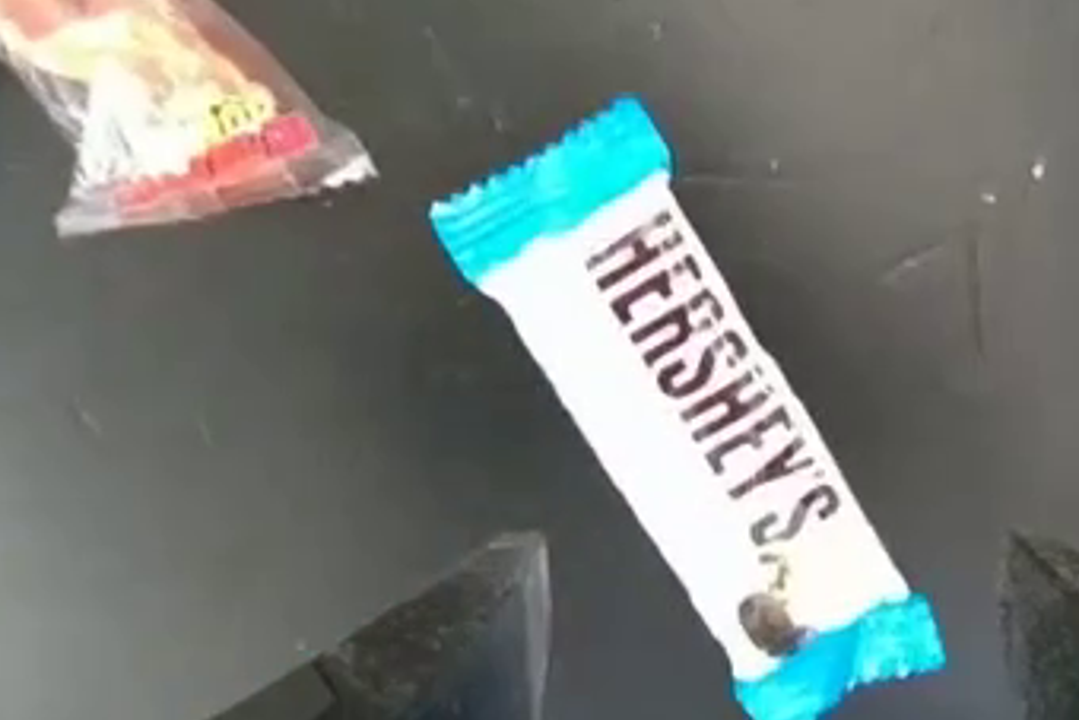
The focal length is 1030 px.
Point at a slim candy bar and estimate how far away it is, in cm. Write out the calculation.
Location: (569, 236)
Edge pixels: (535, 160), (840, 695)
Apparent size = √((840 - 535)² + (695 - 160)²) = 616 px
Actual size ≈ 9.5 cm
Depth = focal length × actual size / apparent size = 1030 × 9.5 / 616 = 15.9 cm
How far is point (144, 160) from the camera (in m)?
0.129
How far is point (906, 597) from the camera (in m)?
0.163
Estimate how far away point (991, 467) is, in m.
0.160
